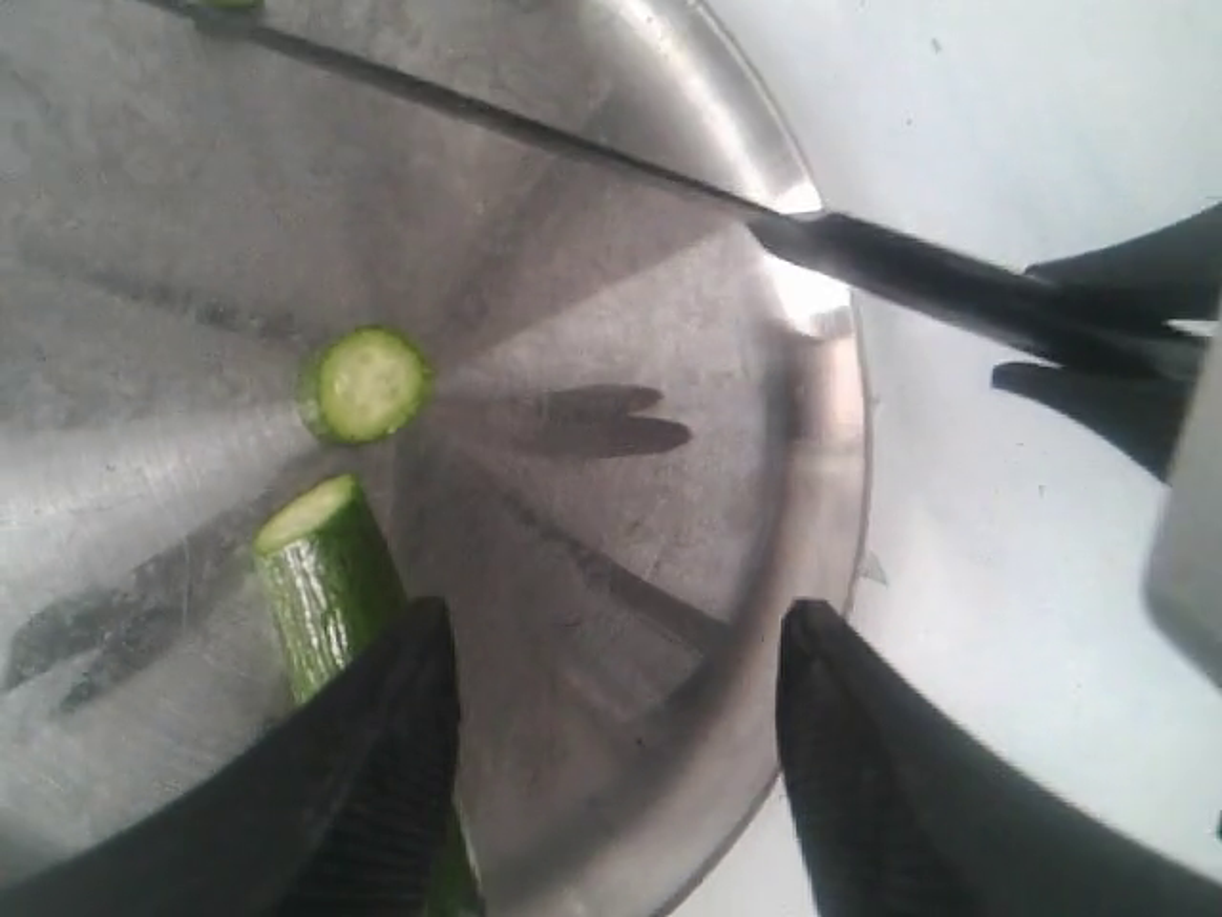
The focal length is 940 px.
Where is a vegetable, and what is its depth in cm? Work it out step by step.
Pixel: (367, 383)
Opposite edges: (306, 425), (419, 350)
Apparent span = √((419 - 306)² + (425 - 350)²) = 136 px
Real span ≈ 2.8 cm
Distance from the camera = focal length · real span / apparent span = 940 · 2.8 / 136 = 19.4 cm
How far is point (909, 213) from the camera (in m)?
0.286
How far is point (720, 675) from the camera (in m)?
0.229
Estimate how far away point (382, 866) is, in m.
0.087
